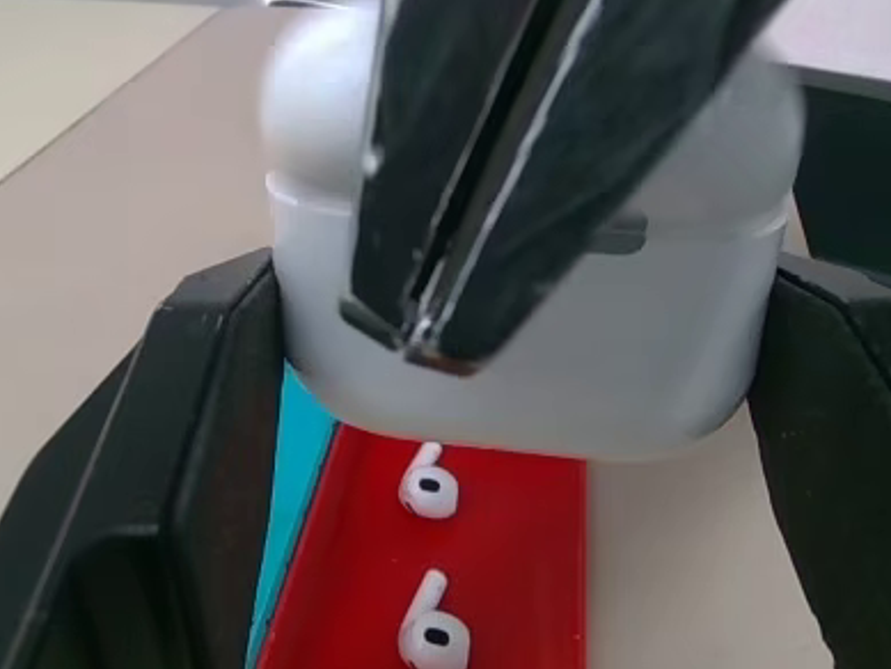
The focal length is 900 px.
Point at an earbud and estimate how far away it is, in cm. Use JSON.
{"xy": [434, 640], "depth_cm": 21.3}
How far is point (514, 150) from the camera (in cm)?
6.6
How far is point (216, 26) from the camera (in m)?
0.649
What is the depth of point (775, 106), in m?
0.072
